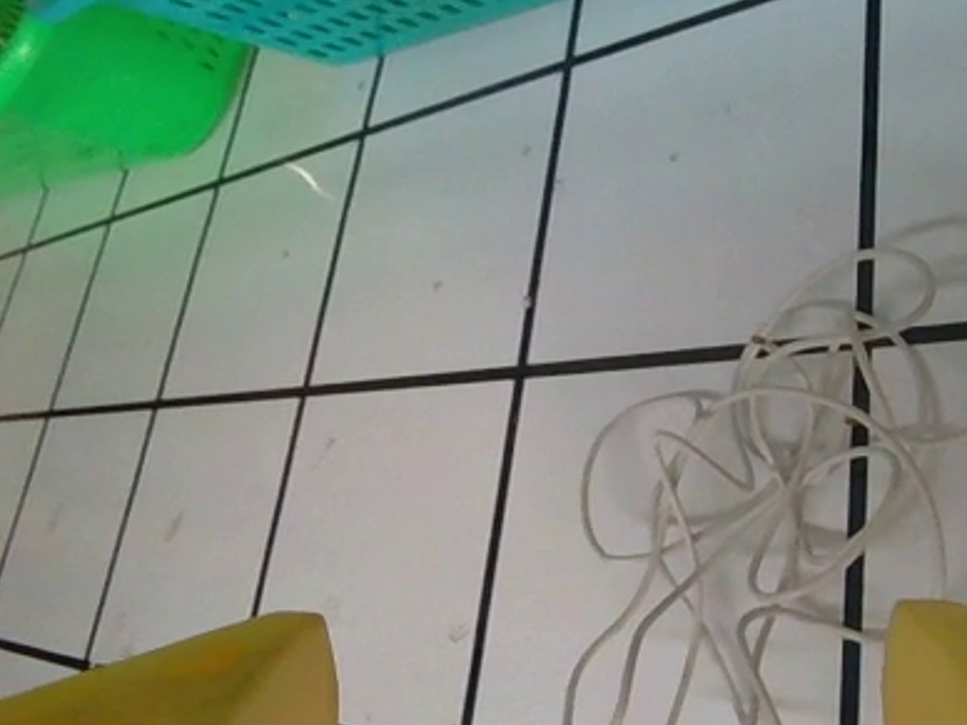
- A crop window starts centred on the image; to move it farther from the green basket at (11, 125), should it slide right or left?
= right
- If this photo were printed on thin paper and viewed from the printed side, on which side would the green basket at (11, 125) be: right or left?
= left
